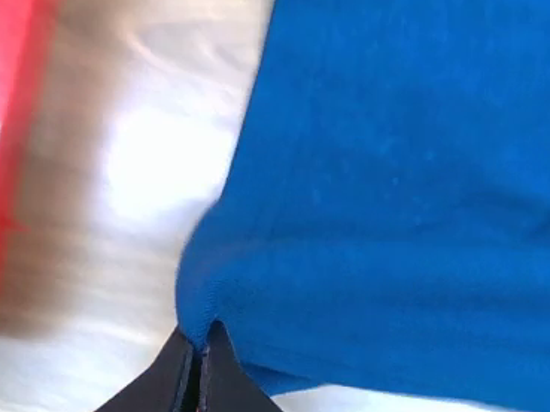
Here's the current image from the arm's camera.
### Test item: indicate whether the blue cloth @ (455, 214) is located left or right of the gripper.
Right!

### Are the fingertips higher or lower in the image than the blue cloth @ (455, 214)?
Lower.

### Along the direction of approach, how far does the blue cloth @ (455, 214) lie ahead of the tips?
Approximately 10.0 cm.

